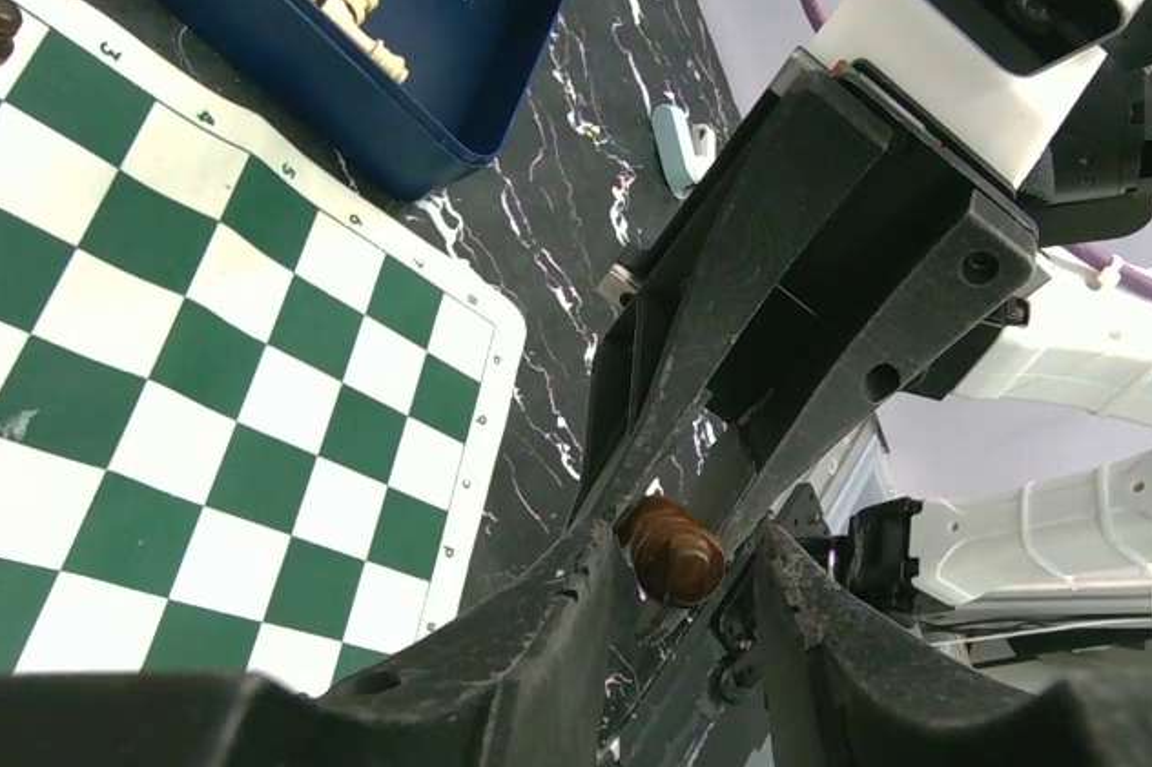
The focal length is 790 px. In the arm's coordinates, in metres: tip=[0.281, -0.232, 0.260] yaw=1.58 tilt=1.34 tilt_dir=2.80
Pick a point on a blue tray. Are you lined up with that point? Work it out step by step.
Blue tray: at (420, 132)
Where the gripper would land if lowered straight down: (680, 533)
Error right in the picture ≈ 0.061 m, after correcting for the viewing angle (in raw pixels, the point is left of the landing spot)
Error up in the picture ≈ 0.210 m
Picture right, in the arm's axes = (cos(yaw), sin(yaw)) = (cos(1.58), sin(1.58)) = (-0.009, 1.000)
Picture up, in the arm's axes = (-sin(yaw), cos(yaw)) = (-1.000, -0.009)
Move = error right * picture right + error up * picture up = 0.061 * (-0.009, 1.000) + 0.210 * (-1.000, -0.009) = (-0.211, 0.059) m
New position = tip + move = (0.281, -0.232) + (-0.211, 0.059) = (0.070, -0.173) m
Length of the move = sqrt((-0.211)^2 + 0.059^2) = 0.219 m
Lined up (within 0.02 m)? 0.219 >= 0.02, so no
